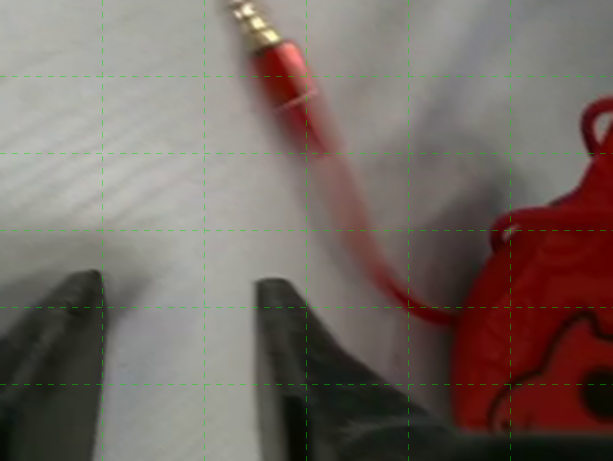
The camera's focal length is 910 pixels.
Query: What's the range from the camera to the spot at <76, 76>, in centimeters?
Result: ~14.7 cm
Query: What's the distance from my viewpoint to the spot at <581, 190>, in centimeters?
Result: ~17.5 cm
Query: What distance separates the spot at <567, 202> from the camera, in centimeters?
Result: ~17.7 cm
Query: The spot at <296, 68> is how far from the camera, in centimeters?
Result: ~17.4 cm
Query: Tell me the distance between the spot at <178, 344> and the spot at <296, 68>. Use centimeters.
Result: ~5.7 cm
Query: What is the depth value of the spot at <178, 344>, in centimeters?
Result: ~16.9 cm
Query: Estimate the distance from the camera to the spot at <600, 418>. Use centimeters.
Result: ~16.7 cm
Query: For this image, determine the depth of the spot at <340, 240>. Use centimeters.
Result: ~19.3 cm
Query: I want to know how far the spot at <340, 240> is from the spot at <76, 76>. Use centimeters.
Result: ~7.0 cm
